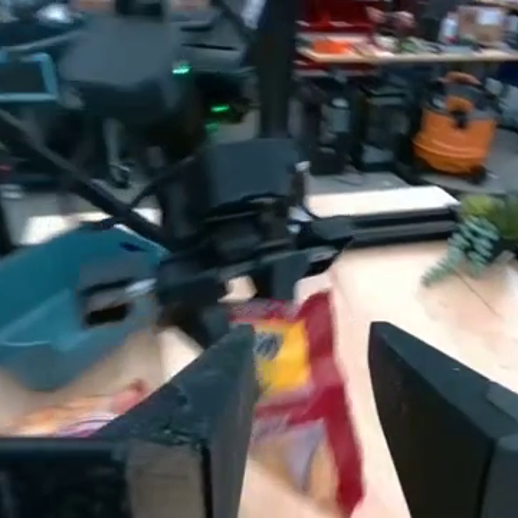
<question>As seen in the photo, which lies farther from the camera: the orange vacuum at pixel (453,138) or the teal bin at pixel (15,307)?</question>
<answer>My answer is the orange vacuum.</answer>
<question>The orange vacuum at pixel (453,138) width?</question>
<answer>Just about 18.1 inches.</answer>
<question>From the image, estimate how long the orange vacuum at pixel (453,138) really is.</question>
<answer>close to 25.7 inches</answer>
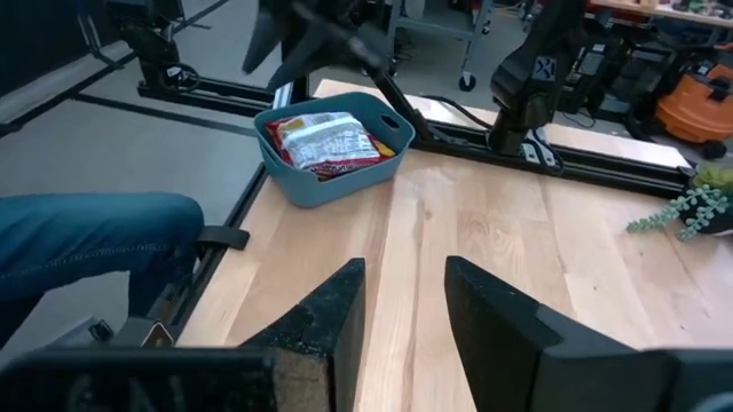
<question>The teal bin at pixel (309,192) width?</question>
<answer>Just about 8.4 inches.</answer>
